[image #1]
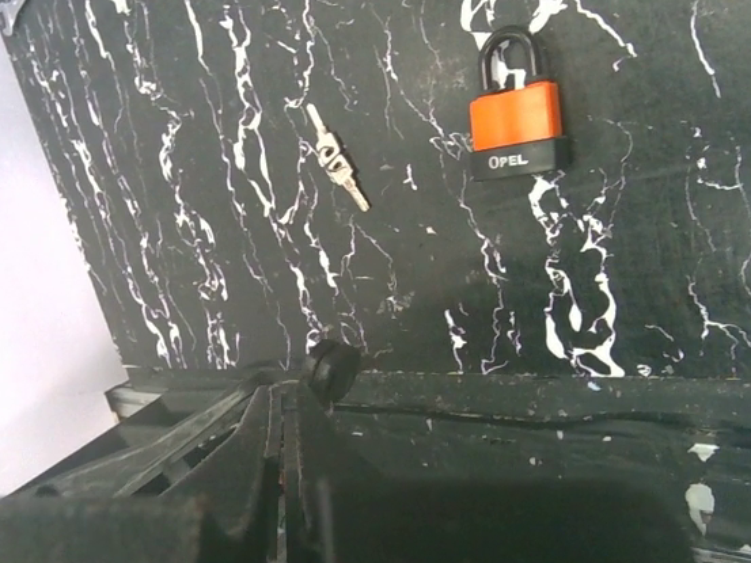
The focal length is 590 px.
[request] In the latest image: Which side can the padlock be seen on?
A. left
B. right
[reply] B
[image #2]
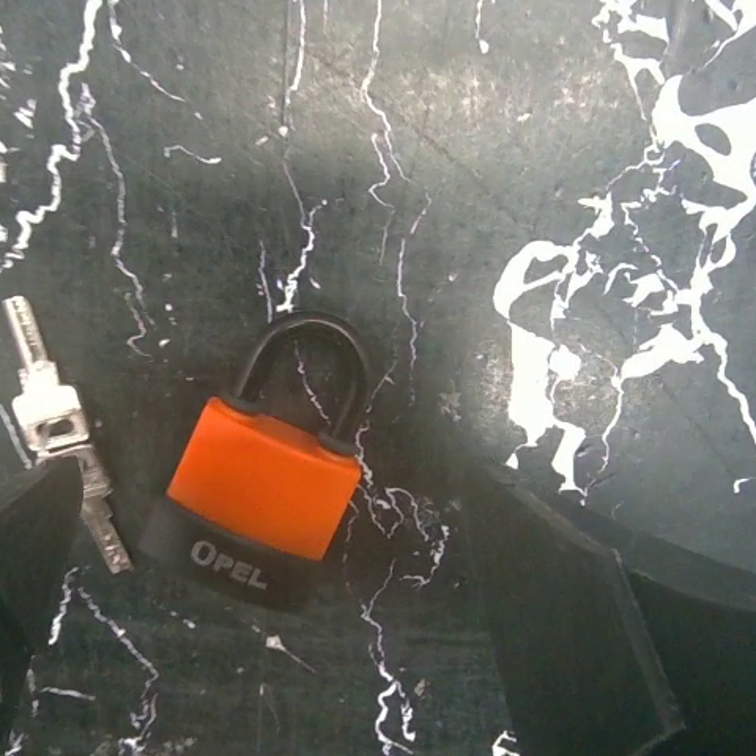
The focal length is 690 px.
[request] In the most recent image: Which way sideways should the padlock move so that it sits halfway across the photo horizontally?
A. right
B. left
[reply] A
